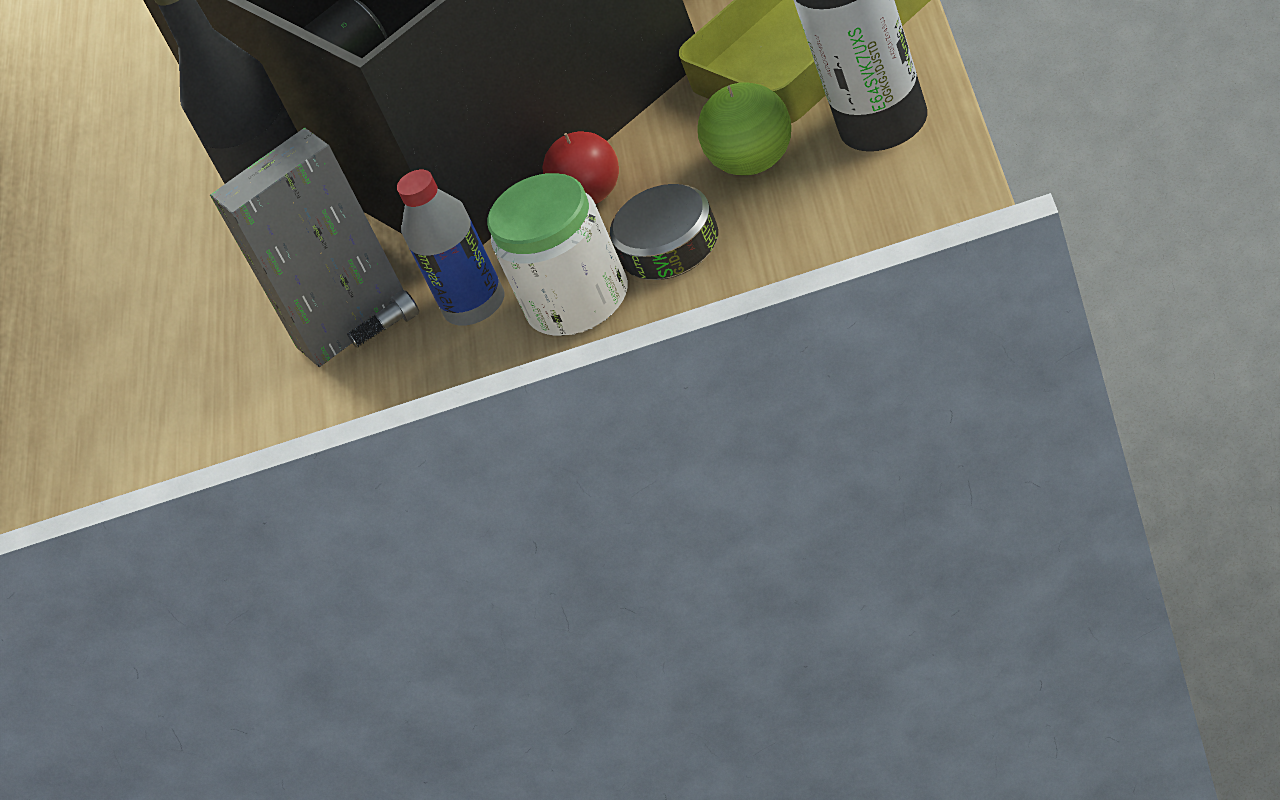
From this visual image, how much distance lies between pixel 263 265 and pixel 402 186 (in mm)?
130

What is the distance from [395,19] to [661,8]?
1.182 ft

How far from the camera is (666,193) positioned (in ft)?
6.940

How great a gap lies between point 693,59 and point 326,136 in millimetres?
327

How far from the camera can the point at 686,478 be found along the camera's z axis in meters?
1.756

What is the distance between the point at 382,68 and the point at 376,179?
16.1 centimetres

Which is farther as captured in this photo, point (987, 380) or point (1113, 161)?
point (1113, 161)

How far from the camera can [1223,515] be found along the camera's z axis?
278.6 cm

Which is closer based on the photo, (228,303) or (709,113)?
(709,113)

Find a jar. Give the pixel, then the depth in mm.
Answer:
(556, 254), 2019 mm

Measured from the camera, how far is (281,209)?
6.768 feet

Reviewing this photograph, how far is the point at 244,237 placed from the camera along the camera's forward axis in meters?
2.059

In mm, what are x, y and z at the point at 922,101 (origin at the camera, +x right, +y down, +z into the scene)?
(233, -246, 2125)

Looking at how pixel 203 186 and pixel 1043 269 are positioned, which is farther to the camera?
pixel 203 186

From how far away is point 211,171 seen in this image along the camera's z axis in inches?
94.81

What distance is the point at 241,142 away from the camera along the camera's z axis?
2.150 metres

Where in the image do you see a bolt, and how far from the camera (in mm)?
[385,318], 2146 mm

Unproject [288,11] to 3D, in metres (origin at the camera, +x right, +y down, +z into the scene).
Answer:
(-0.336, -0.371, 2.460)

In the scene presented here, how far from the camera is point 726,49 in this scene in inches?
89.88
